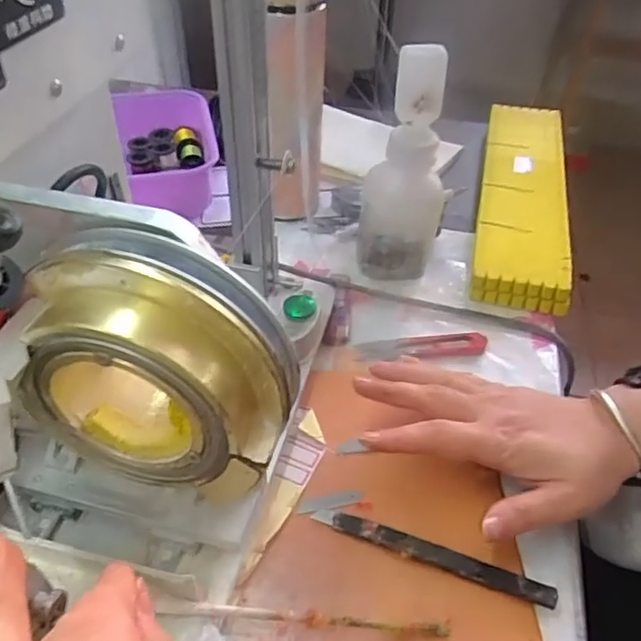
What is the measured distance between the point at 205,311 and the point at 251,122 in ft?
0.67

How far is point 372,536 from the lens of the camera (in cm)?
35.7

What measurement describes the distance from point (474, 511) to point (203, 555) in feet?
0.54

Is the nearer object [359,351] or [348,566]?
[348,566]

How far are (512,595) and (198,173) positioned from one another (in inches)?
16.70

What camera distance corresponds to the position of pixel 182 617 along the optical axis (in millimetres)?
302

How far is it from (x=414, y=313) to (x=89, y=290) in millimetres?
327

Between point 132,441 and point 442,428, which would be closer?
point 132,441

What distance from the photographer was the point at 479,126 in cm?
75.5

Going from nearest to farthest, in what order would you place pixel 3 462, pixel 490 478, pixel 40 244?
pixel 3 462, pixel 40 244, pixel 490 478

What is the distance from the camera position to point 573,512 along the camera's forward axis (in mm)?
345

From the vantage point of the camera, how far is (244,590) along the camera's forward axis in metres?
0.34

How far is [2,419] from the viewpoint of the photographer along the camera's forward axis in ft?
0.68

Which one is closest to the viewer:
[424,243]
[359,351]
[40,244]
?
[40,244]

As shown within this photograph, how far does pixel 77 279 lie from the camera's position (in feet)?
0.74

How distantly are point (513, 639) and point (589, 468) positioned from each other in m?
0.10

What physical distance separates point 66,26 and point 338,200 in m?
0.28

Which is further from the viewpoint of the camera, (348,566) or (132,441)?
(348,566)

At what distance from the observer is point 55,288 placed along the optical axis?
0.23m

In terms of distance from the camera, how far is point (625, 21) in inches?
62.18

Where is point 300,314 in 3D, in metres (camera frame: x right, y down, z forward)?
(-0.014, -0.004, 0.428)

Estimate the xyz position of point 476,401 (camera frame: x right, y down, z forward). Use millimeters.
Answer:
(99, 52, 388)

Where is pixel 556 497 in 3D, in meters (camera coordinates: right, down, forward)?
(0.133, 0.100, 0.345)
